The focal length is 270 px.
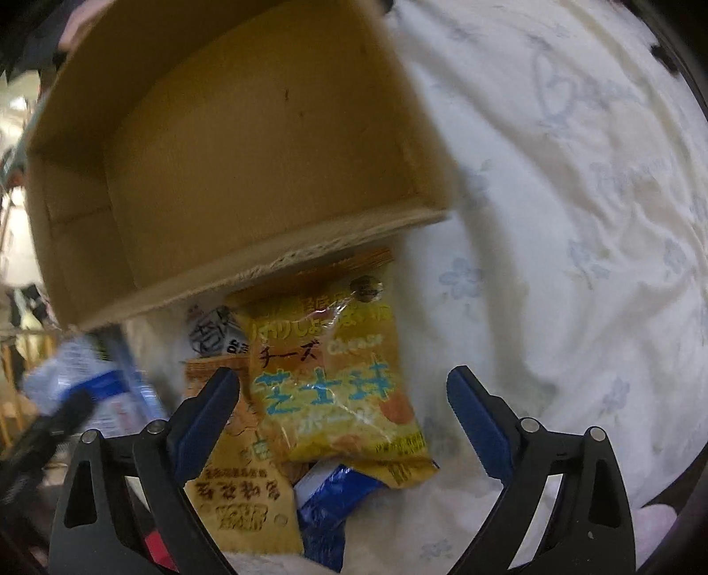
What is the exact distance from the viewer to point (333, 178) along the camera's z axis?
0.147m

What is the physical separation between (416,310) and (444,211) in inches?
3.21

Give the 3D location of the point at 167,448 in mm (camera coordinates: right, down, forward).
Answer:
(-51, 45, 57)

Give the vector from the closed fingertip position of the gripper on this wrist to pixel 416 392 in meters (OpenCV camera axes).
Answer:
(0.036, 0.014, 0.001)

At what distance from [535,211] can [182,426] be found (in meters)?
0.174

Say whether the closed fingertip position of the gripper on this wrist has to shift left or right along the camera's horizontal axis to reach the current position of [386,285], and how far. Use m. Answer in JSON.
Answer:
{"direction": "right", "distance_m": 0.020}

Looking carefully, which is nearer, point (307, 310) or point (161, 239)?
point (307, 310)

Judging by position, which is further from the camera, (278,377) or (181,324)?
(181,324)

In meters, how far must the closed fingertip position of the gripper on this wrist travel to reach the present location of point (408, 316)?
0.041

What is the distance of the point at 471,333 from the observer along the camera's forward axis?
122 millimetres

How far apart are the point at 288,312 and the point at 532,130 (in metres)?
0.166

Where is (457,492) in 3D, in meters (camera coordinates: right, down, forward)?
(0.066, 0.115, 0.116)

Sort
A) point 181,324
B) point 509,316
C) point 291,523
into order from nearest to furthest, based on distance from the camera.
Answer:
point 291,523 → point 509,316 → point 181,324

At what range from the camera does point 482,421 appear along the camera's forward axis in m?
0.074

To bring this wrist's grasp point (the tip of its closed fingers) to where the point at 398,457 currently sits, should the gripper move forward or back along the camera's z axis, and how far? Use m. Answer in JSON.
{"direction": "back", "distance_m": 0.029}

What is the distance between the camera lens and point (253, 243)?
0.170 m

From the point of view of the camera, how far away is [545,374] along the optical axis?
100 mm

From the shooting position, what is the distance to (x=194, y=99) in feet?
0.476

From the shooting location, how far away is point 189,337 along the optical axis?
179mm

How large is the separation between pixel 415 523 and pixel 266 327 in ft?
0.500

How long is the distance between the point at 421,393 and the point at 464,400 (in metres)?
0.042

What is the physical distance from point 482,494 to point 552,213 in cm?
16.1

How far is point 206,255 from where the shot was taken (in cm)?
18.3

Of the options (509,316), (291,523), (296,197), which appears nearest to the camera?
(291,523)

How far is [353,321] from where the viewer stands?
119mm

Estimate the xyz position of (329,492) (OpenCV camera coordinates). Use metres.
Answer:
(-0.006, 0.094, 0.105)

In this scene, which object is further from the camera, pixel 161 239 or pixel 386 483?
pixel 161 239
